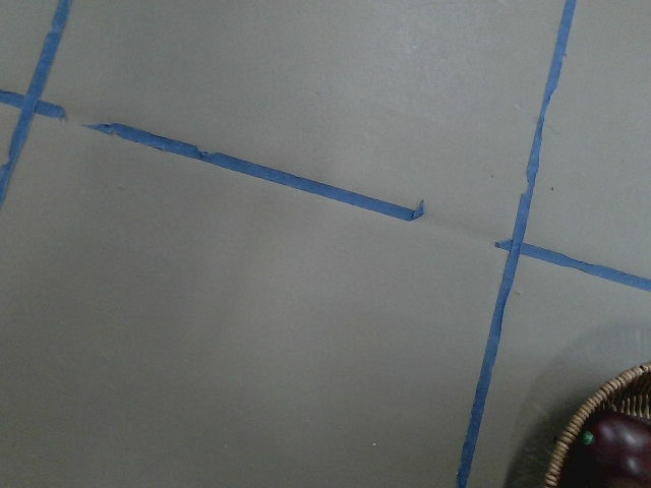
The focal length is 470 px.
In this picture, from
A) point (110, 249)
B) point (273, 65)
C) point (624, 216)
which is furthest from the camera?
point (624, 216)

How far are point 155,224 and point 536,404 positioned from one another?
33.6 cm

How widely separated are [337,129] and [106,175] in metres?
0.18

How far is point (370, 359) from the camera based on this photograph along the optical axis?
0.37 meters

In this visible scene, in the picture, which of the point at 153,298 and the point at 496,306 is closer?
the point at 153,298

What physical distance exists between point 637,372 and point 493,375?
10.2 cm

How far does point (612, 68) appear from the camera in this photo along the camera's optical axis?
1.372ft

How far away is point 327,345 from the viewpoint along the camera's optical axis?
36.6 cm

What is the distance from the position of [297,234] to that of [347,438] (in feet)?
0.53

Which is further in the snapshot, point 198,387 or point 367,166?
point 367,166

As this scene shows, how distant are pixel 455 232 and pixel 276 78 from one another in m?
0.19

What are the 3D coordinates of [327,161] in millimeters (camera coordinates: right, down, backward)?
(0, -65, -376)

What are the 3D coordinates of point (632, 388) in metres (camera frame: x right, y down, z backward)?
(0.237, 0.114, -0.364)

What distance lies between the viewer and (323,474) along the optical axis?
0.36 meters

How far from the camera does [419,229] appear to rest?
38.2cm

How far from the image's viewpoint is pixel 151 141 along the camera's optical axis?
35.8 centimetres

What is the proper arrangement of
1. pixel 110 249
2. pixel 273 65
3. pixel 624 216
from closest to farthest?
pixel 110 249
pixel 273 65
pixel 624 216

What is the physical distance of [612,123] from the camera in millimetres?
414

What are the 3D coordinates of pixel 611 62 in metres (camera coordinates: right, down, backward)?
(0.255, -0.161, -0.418)

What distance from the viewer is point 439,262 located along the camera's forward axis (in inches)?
15.07

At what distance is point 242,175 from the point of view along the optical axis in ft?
1.20

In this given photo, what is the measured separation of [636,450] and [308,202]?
0.29 meters
